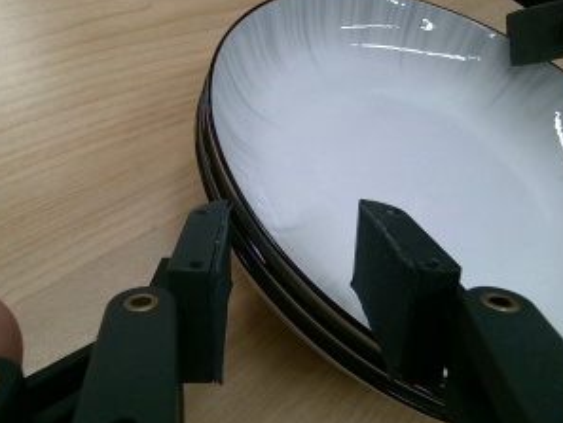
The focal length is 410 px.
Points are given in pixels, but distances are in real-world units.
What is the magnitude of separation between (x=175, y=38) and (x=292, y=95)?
8.4cm

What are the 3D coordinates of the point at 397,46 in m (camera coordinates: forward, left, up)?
(0.196, -0.054, 0.078)

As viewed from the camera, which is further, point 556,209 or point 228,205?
point 556,209

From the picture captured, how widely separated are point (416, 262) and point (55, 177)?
4.96 inches

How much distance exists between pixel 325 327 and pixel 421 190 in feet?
0.344

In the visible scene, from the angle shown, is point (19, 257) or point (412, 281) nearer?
point (412, 281)

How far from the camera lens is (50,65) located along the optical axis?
17.1cm

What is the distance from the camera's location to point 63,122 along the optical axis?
0.156m

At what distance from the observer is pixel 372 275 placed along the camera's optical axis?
86mm

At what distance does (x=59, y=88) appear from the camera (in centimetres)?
16.5

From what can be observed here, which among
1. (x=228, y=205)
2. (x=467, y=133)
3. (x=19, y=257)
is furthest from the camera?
(x=467, y=133)

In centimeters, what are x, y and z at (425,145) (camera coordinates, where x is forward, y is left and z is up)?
(18.8, -6.4, 3.0)

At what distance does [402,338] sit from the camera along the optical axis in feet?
0.238

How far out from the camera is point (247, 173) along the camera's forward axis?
0.125m

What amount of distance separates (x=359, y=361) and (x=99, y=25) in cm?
19.5

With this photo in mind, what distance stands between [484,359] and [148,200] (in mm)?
120

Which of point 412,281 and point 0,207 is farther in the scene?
point 0,207

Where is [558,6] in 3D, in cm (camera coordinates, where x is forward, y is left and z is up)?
(17.4, -11.3, 8.4)

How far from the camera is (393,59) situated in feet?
0.646

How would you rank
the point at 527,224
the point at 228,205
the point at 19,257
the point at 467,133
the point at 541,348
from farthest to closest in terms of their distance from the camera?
the point at 467,133, the point at 527,224, the point at 19,257, the point at 228,205, the point at 541,348

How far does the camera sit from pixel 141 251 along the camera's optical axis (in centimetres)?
13.5

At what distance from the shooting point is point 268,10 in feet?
0.498
